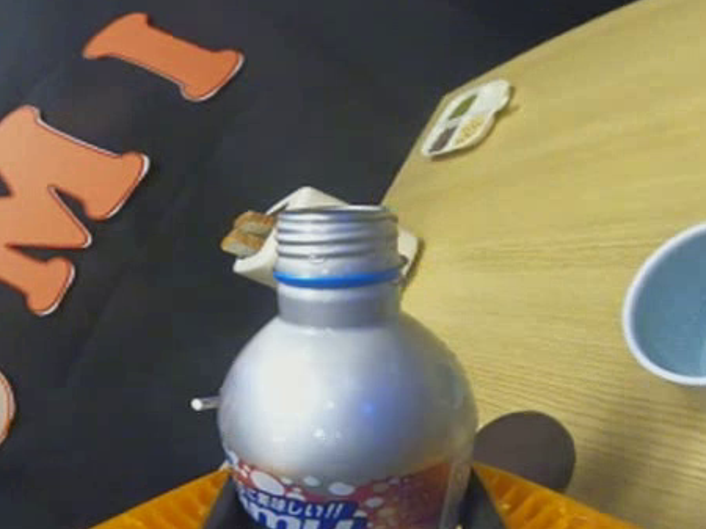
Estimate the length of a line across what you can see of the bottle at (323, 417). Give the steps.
Real span ≈ 5.8 cm
Endpoints: (218, 417), (474, 417)
Span in pixels = 474 − 218 = 256 px
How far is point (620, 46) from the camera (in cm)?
34.4
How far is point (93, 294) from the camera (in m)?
0.659
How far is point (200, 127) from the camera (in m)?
0.675
